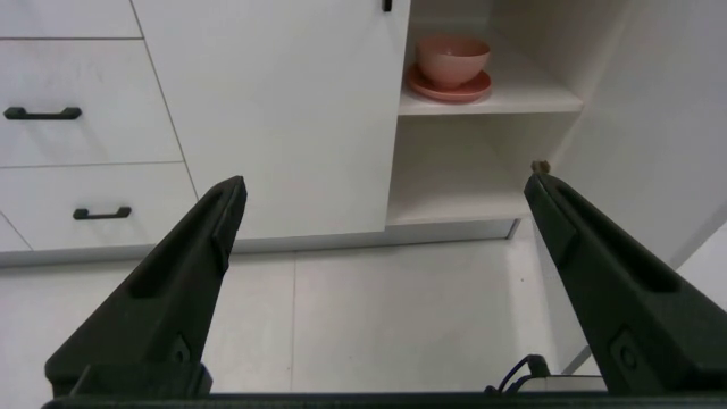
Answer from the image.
Question: From where the camera sits, does the bowl at pixel 453,58 lie nearer than the spot at pixel 64,25? Reply YES or NO.
Answer: NO

Question: How far is the spot at pixel 141,150 from where the picture was taken? Use a full sentence.
Answer: The spot at pixel 141,150 sits 64.1cm from the camera.

Question: camera to the spot at pixel 477,343 distance pls
Use a full sentence.
Answer: Seen from the camera, the spot at pixel 477,343 lies at a depth of 77.2cm.

Question: Tell me the distance from the viewpoint to the spot at pixel 350,353. Use a full sentence.
Answer: The picture puts the spot at pixel 350,353 at a depth of 74.4cm.

Question: Estimate the true distance between the spot at pixel 64,25 and the bowl at pixel 453,58. Use a full sentence.
Answer: The bowl at pixel 453,58 lies at a distance from the spot at pixel 64,25 of about 59.3cm.

Question: how far behind the spot at pixel 666,230, depth-wise, is the spot at pixel 255,218? Use a full sentence.
Answer: Measured from the camera, the spot at pixel 255,218 sits behind the spot at pixel 666,230 by 17.5cm.

Question: What's the range from the camera to the spot at pixel 382,153? Use a full sentence.
Answer: The spot at pixel 382,153 has a depth from the camera of 69.8cm.

